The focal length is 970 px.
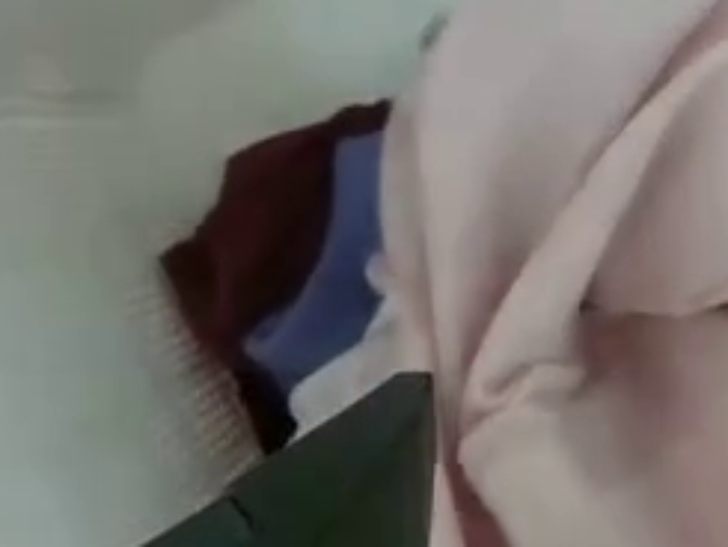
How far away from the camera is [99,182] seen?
0.253 meters

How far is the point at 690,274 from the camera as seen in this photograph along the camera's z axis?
0.140 metres

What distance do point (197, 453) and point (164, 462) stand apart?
13 millimetres

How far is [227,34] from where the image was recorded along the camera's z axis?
275mm

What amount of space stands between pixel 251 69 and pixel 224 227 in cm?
4.8

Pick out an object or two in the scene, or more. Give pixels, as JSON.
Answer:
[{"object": "pale pink garment", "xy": [616, 269]}]

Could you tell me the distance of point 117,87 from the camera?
275 millimetres

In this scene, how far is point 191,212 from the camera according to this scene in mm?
275

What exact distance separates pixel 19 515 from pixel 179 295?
0.084 m

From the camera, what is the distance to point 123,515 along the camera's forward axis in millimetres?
206

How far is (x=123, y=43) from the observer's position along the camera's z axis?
0.268 metres

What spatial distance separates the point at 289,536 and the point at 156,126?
225mm

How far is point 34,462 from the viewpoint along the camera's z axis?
194 mm

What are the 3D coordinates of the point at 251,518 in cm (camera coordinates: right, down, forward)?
(-0.8, 1.8, 7.2)

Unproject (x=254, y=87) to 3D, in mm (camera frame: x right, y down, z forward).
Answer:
(-29, -52, 275)
